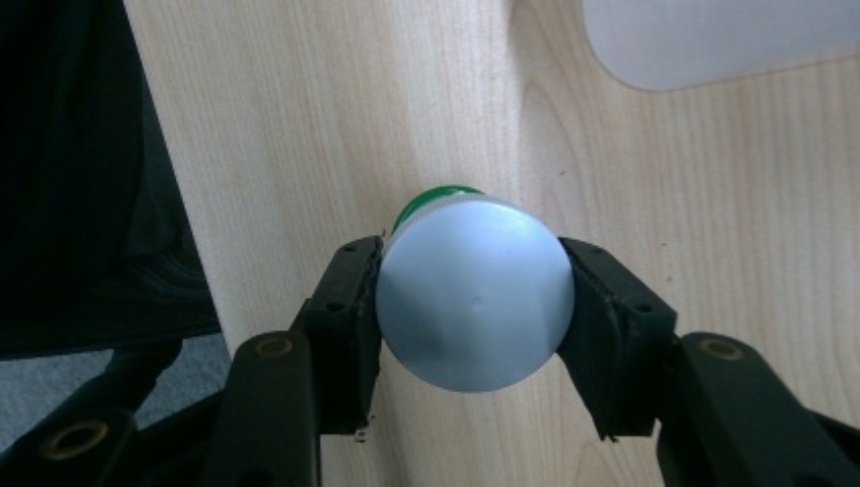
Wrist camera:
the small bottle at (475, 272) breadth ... 4.0 centimetres
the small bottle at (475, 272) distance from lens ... 8.6 centimetres
